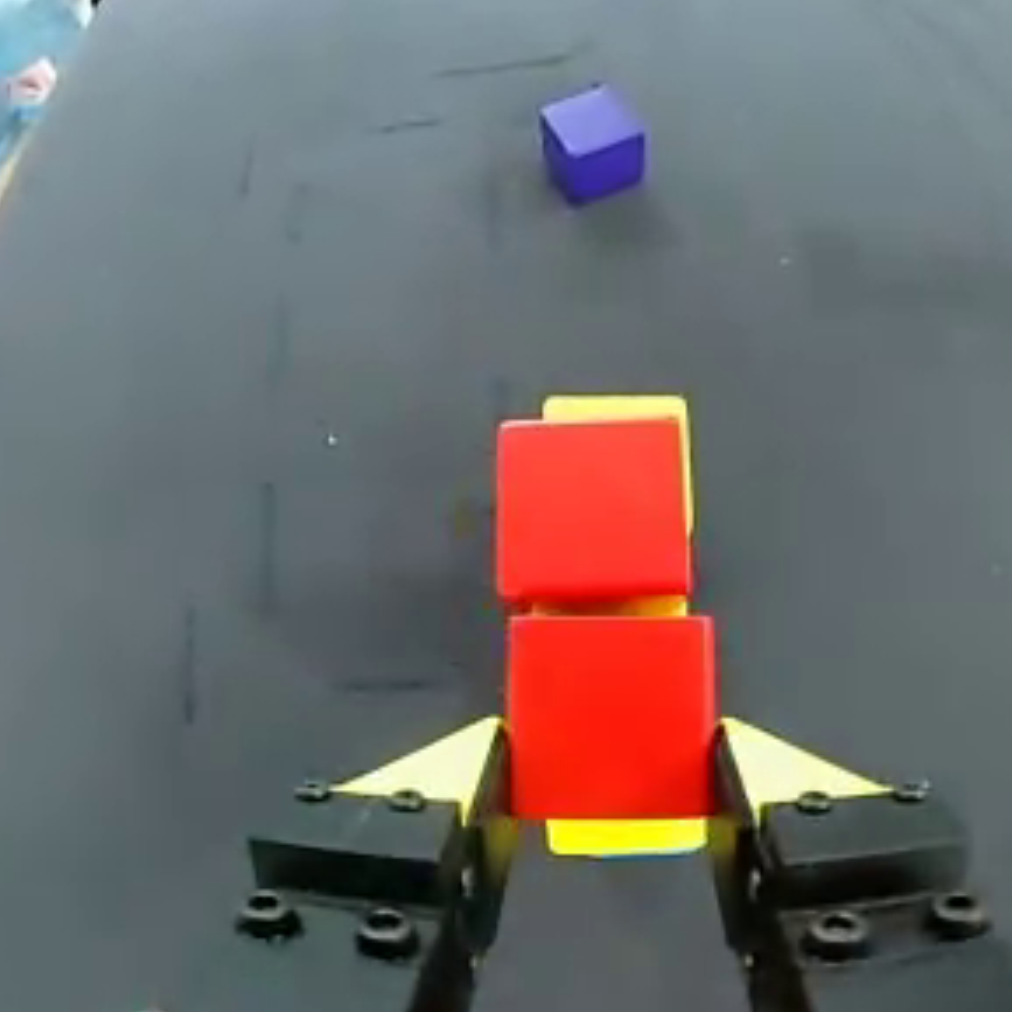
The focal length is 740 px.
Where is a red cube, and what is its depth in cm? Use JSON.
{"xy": [611, 695], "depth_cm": 10.1}
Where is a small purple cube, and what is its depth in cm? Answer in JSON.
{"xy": [593, 138], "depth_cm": 26.0}
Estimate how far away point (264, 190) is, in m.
0.292
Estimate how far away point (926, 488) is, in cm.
24.6
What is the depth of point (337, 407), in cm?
25.6
